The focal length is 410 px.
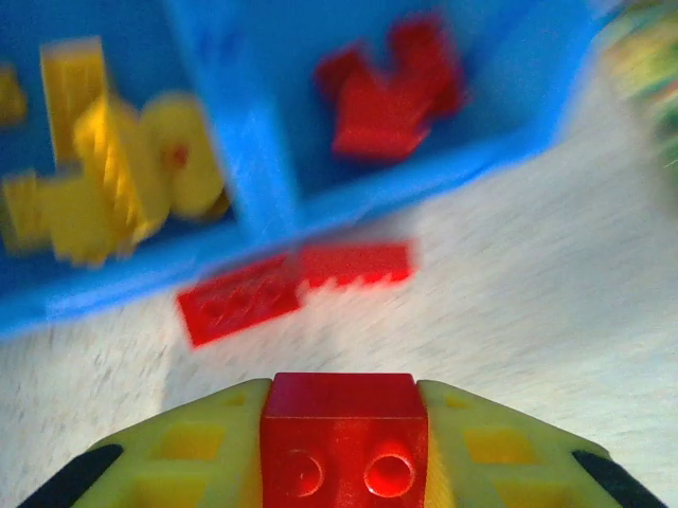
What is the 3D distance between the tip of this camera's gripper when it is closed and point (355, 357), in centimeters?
15.7

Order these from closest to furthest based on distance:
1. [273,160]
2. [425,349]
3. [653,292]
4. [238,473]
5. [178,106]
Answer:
[238,473]
[273,160]
[178,106]
[425,349]
[653,292]

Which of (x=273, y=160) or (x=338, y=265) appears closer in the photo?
(x=273, y=160)

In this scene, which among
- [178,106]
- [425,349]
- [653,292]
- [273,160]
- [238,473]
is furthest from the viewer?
[653,292]

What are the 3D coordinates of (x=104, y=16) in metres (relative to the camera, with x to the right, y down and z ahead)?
(-0.144, -0.146, 0.251)

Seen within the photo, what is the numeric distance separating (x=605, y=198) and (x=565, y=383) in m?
0.13

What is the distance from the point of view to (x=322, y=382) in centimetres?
8.1

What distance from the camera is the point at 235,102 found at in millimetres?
142

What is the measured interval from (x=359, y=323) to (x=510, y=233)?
0.375ft

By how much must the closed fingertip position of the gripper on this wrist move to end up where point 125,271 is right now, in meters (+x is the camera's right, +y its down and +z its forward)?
(-0.097, -0.026, 0.091)

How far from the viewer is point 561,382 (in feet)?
0.85

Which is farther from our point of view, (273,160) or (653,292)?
(653,292)

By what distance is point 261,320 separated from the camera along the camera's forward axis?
0.22 meters

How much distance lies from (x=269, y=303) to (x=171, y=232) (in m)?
0.07

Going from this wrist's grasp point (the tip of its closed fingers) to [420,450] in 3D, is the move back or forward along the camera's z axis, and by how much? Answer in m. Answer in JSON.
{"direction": "back", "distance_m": 0.026}

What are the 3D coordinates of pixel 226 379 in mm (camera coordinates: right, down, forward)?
(-65, 73, 238)

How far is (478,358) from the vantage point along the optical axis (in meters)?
0.26

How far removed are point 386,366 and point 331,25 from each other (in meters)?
0.22

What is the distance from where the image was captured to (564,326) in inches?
10.36

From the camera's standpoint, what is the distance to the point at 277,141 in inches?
6.22

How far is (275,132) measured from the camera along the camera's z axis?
155 millimetres

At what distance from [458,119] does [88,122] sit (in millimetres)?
209

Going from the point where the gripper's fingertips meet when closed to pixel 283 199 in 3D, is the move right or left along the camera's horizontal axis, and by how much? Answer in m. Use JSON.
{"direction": "left", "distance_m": 0.025}

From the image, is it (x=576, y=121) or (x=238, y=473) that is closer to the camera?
(x=238, y=473)

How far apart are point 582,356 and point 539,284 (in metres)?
0.05

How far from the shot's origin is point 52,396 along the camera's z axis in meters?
0.23

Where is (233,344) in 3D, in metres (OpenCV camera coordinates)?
(-0.061, 0.053, 0.240)
